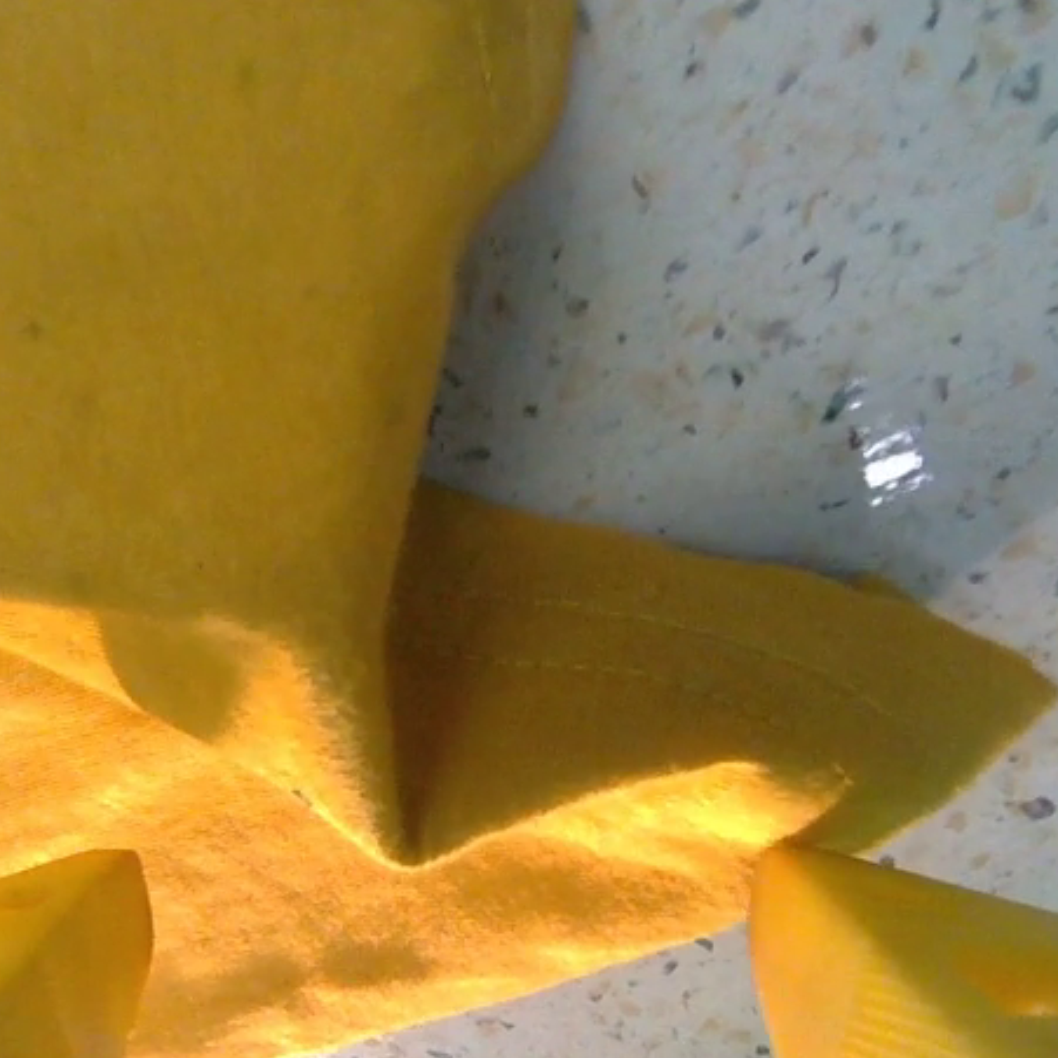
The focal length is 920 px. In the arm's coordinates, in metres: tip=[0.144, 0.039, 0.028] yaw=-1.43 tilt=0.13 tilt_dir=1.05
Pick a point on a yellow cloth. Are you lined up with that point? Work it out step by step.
Yellow cloth: pixel (69, 275)
Spot straight below the gripper: (464, 781)
Gap right in the picture ≈ -0.031 m
Gap up in the picture ≈ 0.061 m
Picture right, in the arm's axes = (cos(yaw), sin(yaw)) = (cos(-1.43), sin(-1.43)) = (0.140, -0.990)
Picture up, in the arm's axes = (-sin(yaw), cos(yaw)) = (0.990, 0.140)
Move = gap right * picture right + gap up * picture up = -0.031 * (0.140, -0.990) + 0.061 * (0.990, 0.140) = (0.056, 0.039) m
New position = tip + move = (0.144, 0.039) + (0.056, 0.039) = (0.200, 0.078) m
Length of the move = sqrt(0.056^2 + 0.039^2) = 0.068 m
Lined up (within 0.02 m)? 0.068 >= 0.02, so no
